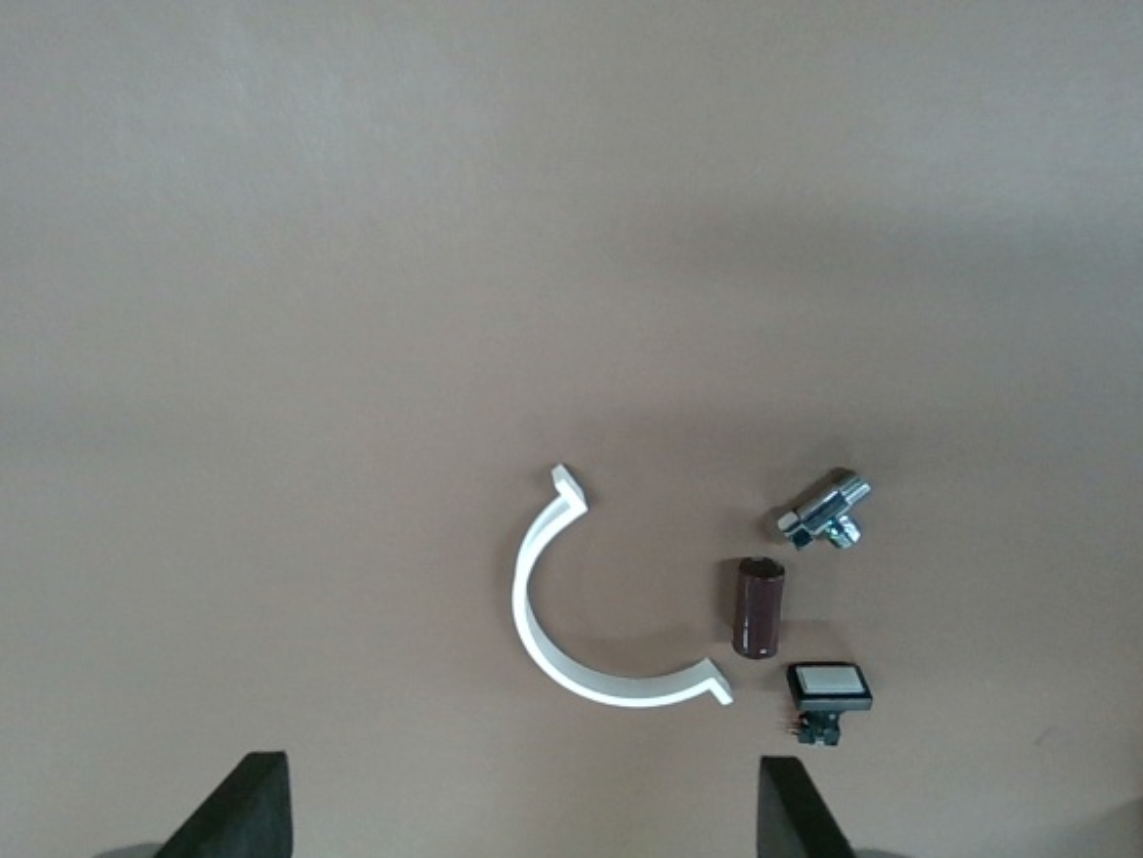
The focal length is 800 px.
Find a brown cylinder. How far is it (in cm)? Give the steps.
Position in the image: (760, 578)
Opposite edges: (755, 658), (761, 558)
Apparent span = √((761 - 755)² + (658 - 558)²) = 100 px
True span ≈ 6.6 cm
Depth = focal length · true span / apparent span = 800 · 6.6 / 100 = 52.8 cm
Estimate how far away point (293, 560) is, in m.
0.520
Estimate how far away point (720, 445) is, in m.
0.490
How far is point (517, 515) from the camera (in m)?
0.508
